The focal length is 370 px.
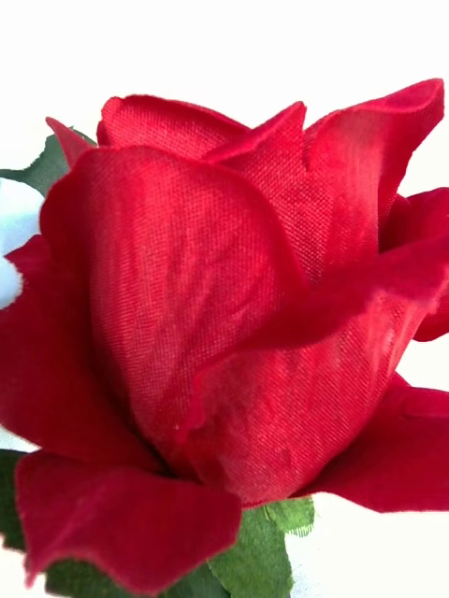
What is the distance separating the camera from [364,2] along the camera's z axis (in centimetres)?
10.2
